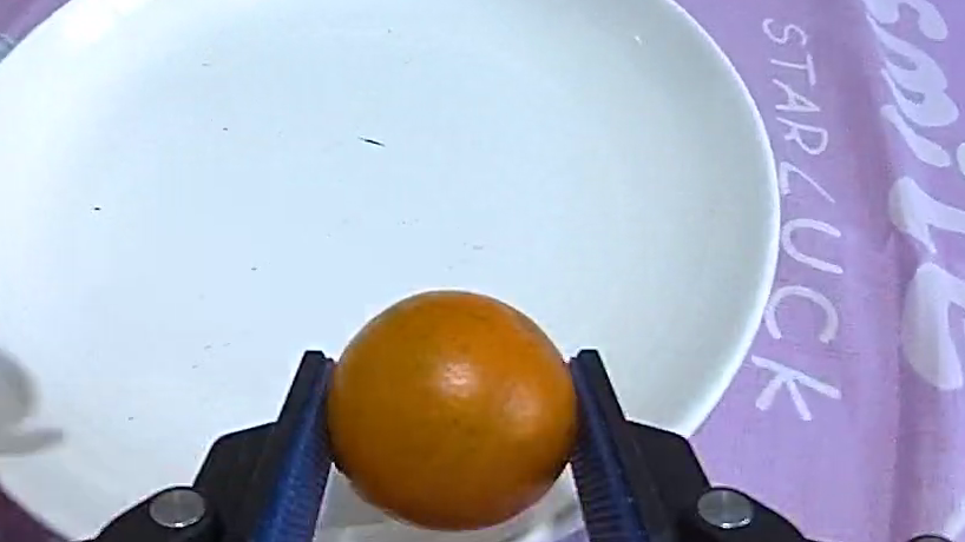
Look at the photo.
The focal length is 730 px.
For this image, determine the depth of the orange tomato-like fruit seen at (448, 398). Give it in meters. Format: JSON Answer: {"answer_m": 0.099}
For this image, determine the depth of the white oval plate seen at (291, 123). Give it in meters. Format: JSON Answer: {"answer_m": 0.245}
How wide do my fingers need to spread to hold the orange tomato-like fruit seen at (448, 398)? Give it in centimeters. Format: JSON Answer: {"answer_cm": 3.8}
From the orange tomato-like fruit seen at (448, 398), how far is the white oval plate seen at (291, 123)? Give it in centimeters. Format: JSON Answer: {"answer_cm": 16.4}
